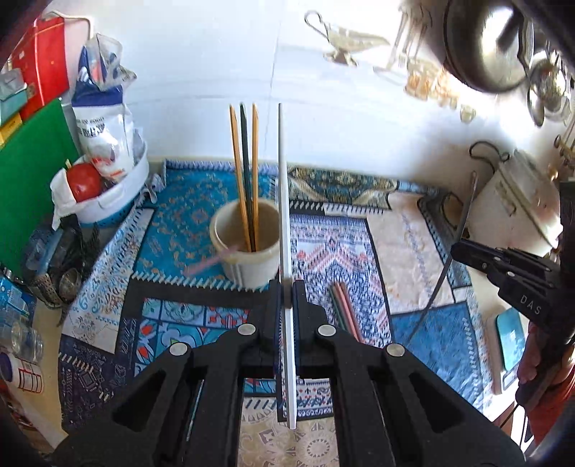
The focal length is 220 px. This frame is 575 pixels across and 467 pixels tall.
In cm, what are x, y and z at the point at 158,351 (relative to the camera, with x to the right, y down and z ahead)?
(-17.2, 16.1, 22.5)

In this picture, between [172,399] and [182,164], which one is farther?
[182,164]

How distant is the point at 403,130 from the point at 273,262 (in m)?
0.340

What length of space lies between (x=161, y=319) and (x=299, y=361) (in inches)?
10.56

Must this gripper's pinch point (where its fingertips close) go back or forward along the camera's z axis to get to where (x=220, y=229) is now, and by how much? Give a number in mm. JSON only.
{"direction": "forward", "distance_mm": 129}

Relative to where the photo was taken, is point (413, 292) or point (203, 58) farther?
point (413, 292)

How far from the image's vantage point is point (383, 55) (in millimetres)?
239

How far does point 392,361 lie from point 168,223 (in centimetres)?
38.3

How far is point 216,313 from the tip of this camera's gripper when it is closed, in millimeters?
190

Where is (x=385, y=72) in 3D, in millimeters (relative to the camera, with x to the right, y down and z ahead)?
(158, -258, 263)

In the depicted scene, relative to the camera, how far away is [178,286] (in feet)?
0.943

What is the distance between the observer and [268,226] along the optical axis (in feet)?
0.927

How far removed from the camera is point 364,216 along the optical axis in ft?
1.393

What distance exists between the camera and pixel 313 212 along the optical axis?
1.347ft

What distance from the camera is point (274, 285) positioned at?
116mm

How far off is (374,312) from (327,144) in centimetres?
30.4

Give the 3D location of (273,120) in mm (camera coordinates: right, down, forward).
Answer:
(-25, -192, 347)

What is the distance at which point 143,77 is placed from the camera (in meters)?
0.248

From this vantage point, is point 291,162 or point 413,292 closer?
point 413,292

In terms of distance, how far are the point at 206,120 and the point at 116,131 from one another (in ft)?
0.540

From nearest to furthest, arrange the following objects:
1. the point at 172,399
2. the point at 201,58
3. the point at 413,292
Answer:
1. the point at 172,399
2. the point at 201,58
3. the point at 413,292

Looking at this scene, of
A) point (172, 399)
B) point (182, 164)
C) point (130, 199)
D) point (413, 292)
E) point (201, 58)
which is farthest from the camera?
point (182, 164)

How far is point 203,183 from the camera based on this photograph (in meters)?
0.416

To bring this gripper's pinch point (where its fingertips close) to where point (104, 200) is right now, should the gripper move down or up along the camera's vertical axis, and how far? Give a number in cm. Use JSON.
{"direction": "up", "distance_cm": 8.0}

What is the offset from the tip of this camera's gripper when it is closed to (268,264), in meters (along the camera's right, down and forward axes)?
(-0.023, 0.005, 0.132)

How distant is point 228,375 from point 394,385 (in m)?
0.053

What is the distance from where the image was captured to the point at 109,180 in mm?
264
